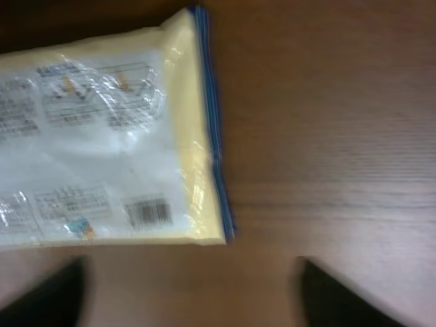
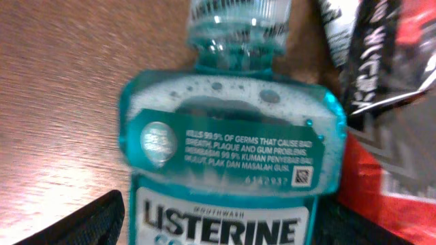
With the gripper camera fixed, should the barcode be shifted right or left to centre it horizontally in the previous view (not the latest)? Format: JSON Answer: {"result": "right"}
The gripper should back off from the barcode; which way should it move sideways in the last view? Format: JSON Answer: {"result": "left"}
